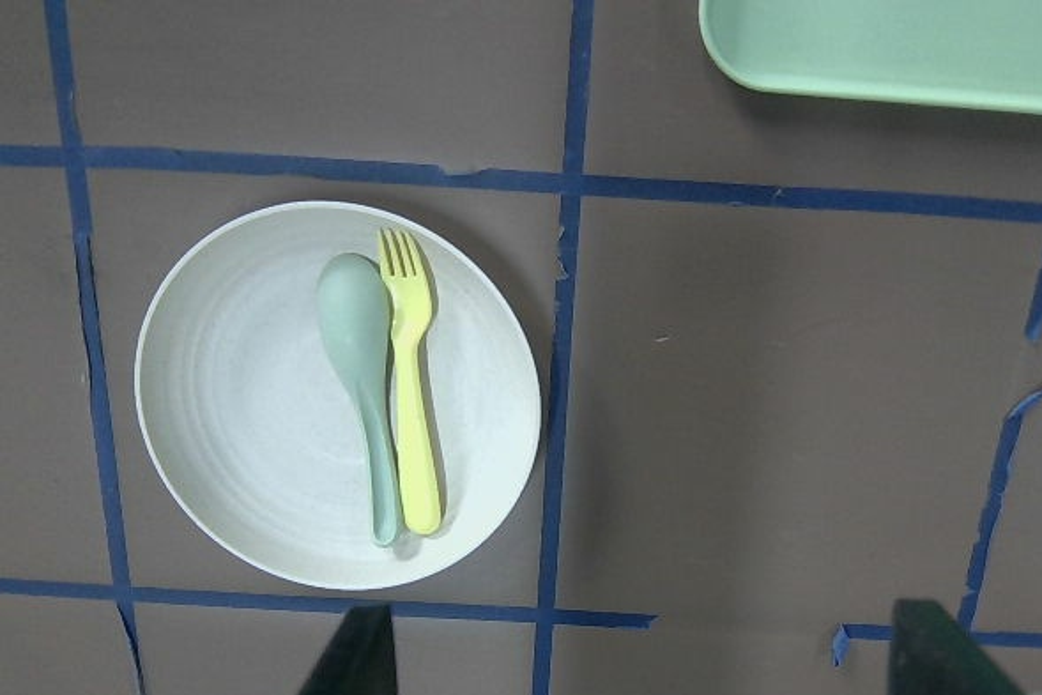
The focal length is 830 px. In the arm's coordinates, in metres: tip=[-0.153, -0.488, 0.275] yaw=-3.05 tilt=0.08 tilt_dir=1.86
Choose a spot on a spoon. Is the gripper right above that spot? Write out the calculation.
Spoon: pixel (363, 363)
Where the gripper would land: (605, 347)
Error right in the picture ≈ -0.120 m
Error up in the picture ≈ -0.002 m
Picture right, in the arm's axes = (cos(yaw), sin(yaw)) = (cos(-3.05), sin(-3.05)) = (-0.996, -0.091)
Picture up, in the arm's axes = (-sin(yaw), cos(yaw)) = (0.091, -0.996)
Move = error right * picture right + error up * picture up = -0.120 * (-0.996, -0.091) + (-0.002) * (0.091, -0.996) = (0.119, 0.013) m
Goal = tip + move = (-0.153, -0.488) + (0.119, 0.013) = (-0.034, -0.475) m
Length of the move = sqrt(0.119^2 + 0.013^2) = 0.120 m
Lined up (within 0.02 m)? 0.120 >= 0.02, so no
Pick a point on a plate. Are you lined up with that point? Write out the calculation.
Plate: pixel (250, 427)
Where the gripper would land: (605, 347)
Error right in the picture ≈ -0.186 m
Error up in the picture ≈ -0.037 m
Picture right, in the arm's axes = (cos(yaw), sin(yaw)) = (cos(-3.05), sin(-3.05)) = (-0.996, -0.091)
Picture up, in the arm's axes = (-sin(yaw), cos(yaw)) = (0.091, -0.996)
Move = error right * picture right + error up * picture up = -0.186 * (-0.996, -0.091) + (-0.037) * (0.091, -0.996) = (0.182, 0.054) m
Goal = tip + move = (-0.153, -0.488) + (0.182, 0.054) = (0.029, -0.434) m
Length of the move = sqrt(0.182^2 + 0.054^2) = 0.190 m
Lined up (within 0.02 m)? 0.190 >= 0.02, so no
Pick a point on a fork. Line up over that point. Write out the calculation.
Fork: pixel (416, 407)
Where the gripper would land: (605, 347)
Error right in the picture ≈ -0.097 m
Error up in the picture ≈ -0.027 m
Picture right, in the arm's axes = (cos(yaw), sin(yaw)) = (cos(-3.05), sin(-3.05)) = (-0.996, -0.091)
Picture up, in the arm's axes = (-sin(yaw), cos(yaw)) = (0.091, -0.996)
Move = error right * picture right + error up * picture up = -0.097 * (-0.996, -0.091) + (-0.027) * (0.091, -0.996) = (0.094, 0.036) m
Goal = tip + move = (-0.153, -0.488) + (0.094, 0.036) = (-0.059, -0.452) m
Length of the move = sqrt(0.094^2 + 0.036^2) = 0.101 m
Lined up before the move (within 0.02 m)? 0.101 >= 0.02, so no
